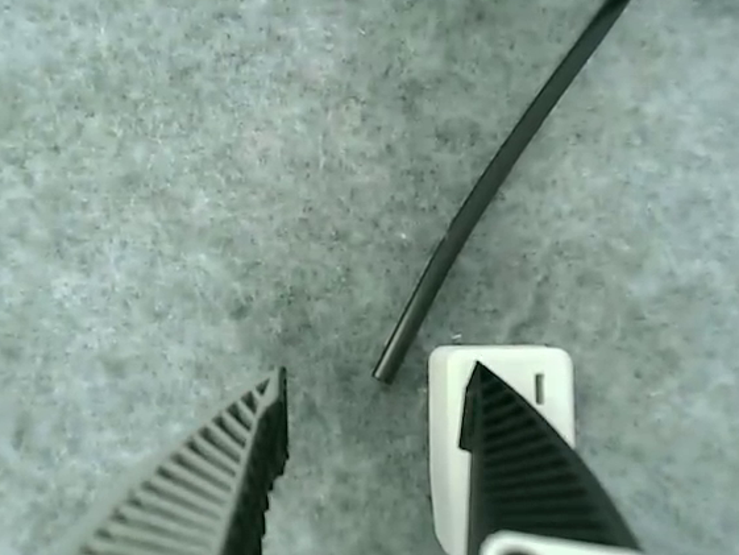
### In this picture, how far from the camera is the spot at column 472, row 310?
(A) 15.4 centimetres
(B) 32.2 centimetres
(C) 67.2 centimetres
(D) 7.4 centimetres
A

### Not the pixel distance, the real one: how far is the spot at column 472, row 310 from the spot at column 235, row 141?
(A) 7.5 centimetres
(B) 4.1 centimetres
A

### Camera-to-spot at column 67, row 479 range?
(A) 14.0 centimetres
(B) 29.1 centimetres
A

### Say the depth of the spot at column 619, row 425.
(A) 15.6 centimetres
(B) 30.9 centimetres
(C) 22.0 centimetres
A

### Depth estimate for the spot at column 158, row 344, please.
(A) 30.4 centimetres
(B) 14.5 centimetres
B

